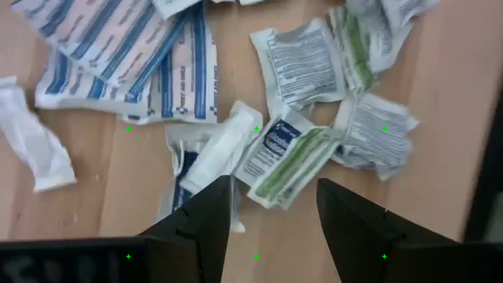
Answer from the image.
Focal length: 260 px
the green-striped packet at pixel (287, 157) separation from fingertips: 3.6cm
